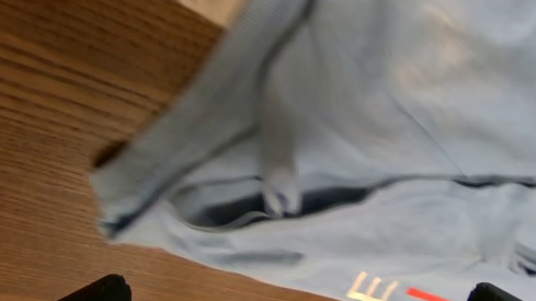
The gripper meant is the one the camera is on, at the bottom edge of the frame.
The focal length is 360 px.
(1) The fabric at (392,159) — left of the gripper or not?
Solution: no
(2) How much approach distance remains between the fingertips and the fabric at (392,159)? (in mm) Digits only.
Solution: 102
